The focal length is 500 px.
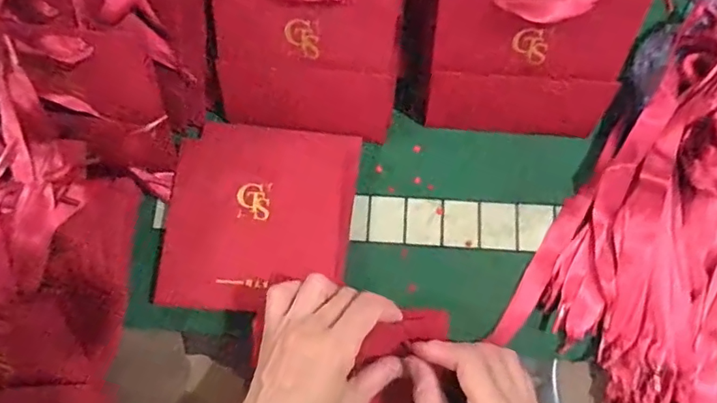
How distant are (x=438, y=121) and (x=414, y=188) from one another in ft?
0.211

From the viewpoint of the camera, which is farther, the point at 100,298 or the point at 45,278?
the point at 100,298

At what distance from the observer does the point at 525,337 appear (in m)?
0.394

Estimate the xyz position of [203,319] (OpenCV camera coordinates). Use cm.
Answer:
(-12.8, 9.7, 41.4)

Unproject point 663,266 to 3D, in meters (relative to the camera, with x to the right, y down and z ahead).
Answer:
(0.232, 0.049, 0.383)

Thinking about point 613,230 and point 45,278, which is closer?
point 45,278

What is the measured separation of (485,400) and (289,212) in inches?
7.96

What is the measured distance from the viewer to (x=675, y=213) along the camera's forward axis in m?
0.389

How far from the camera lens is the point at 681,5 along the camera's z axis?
462 mm

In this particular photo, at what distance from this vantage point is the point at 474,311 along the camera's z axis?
1.309 feet

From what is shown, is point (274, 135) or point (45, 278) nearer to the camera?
point (45, 278)

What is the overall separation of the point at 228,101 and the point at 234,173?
2.47 inches

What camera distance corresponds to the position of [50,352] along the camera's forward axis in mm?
371

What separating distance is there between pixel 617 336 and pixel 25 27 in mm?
483

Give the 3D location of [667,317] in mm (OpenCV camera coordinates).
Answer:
(232, 87, 377)

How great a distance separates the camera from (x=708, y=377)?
0.365 meters

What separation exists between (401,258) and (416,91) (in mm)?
148

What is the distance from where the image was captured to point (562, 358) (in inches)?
15.40

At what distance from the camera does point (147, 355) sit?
0.411m

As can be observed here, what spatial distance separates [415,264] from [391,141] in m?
0.114

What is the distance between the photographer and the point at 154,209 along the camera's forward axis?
0.435 m
